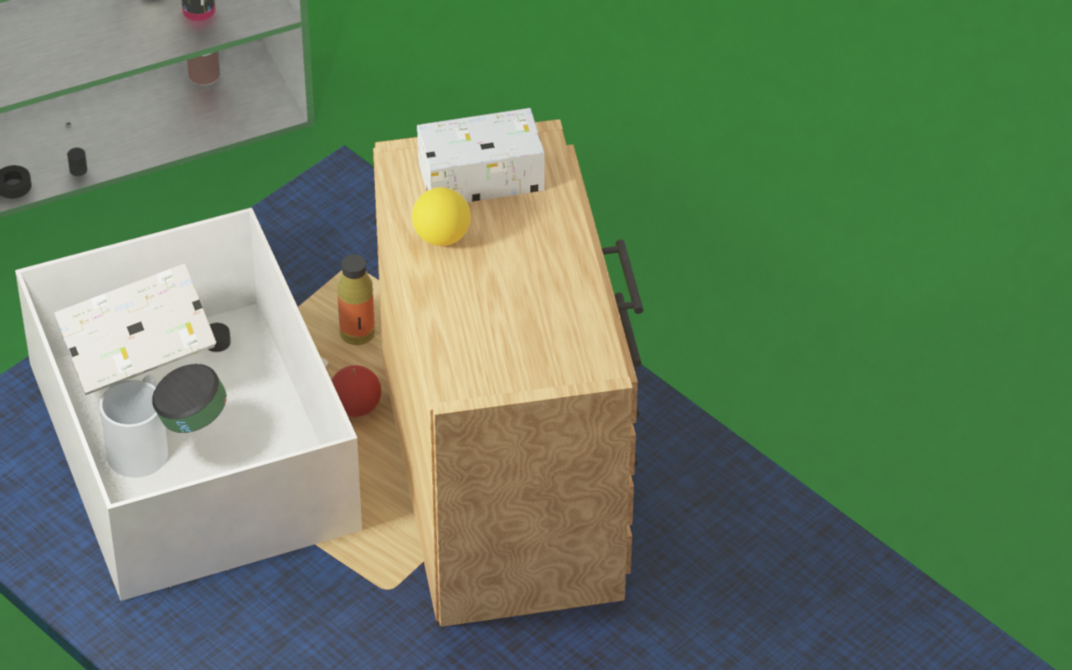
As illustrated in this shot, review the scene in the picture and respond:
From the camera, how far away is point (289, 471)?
4.003m

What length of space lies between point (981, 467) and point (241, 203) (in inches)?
50.66

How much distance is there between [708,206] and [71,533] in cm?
177.3

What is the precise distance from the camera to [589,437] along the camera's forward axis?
383.0cm

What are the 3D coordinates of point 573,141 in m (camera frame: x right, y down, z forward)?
(0.062, -0.322, 5.725)

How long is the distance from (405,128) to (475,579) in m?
1.879

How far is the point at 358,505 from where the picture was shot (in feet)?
13.430

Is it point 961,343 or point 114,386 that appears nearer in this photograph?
point 114,386

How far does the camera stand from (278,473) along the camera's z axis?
13.116 feet

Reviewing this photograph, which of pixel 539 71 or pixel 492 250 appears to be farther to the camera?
pixel 539 71

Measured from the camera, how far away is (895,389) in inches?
210.84

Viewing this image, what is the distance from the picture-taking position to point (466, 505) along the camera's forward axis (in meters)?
3.878

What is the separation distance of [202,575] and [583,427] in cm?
55.0

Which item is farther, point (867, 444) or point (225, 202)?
point (225, 202)

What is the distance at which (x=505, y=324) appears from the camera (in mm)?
3844

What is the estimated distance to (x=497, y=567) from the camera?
13.025 ft

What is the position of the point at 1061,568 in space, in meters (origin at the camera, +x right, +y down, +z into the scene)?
(0.780, 0.346, 5.118)
